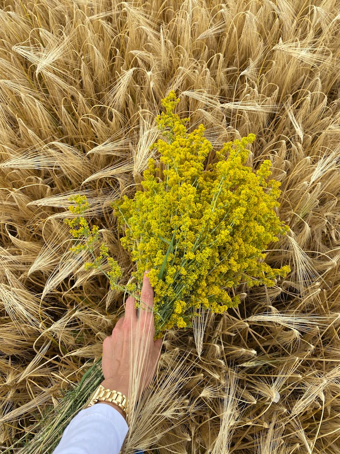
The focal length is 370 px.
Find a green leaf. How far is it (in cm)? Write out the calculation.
Position in the image: (167, 255)
Edge pixels: (159, 278), (176, 227)
Size in the image = √((176 - 159)² + (278 - 227)²) = 54 px
Real size ≈ 8.2 cm
Distance = focal length · real size / size in the image = 370 · 8.2 / 54 = 56.2 cm
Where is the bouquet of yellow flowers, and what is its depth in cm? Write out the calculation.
Position in the image: (192, 225)
Edge pixels: (158, 338), (225, 143)
Size in the image = √((225 - 158)² + (338 - 143)²) = 206 px
Real size ≈ 31.7 cm
Distance = focal length · real size / size in the image = 370 · 31.7 / 206 = 56.9 cm
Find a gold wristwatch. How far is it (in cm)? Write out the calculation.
Position in the image: (109, 397)
Edge pixels: (93, 393), (127, 402)
Size in the image = √((127 - 93)² + (402 - 393)²) = 35 px
Real size ≈ 5.5 cm
Distance = focal length · real size / size in the image = 370 · 5.5 / 35 = 58.1 cm
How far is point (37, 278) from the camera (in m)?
0.766
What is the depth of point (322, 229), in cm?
77.8
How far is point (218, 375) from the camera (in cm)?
67.1
